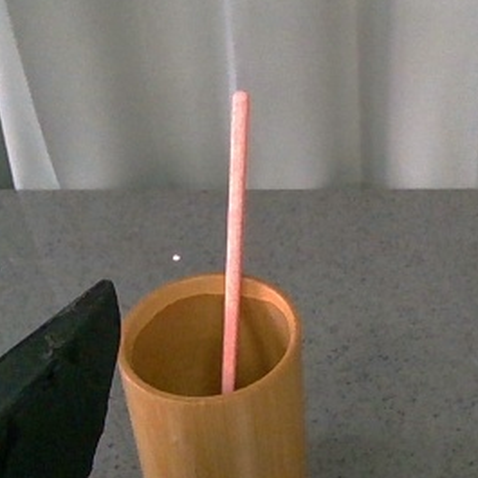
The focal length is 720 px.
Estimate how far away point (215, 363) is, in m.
0.367
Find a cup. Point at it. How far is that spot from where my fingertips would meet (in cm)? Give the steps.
Where the fingertips would meet: at (398, 302), depth ≈ 10.0 cm
Cup: at (222, 455), depth ≈ 30.2 cm
Forward = object depth − fingertip depth = 30.2 − 10.0 = 20.2 cm
Right of the fingertips ≈ -5.8 cm
Down from the fingertips ≈ 11.0 cm
Straight-line distance = √(forward² + right² + down²) = √(20.2² + (-5.8)² + 11.0²) = 23.7 cm
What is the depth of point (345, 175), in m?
0.674
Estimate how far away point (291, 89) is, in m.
0.611
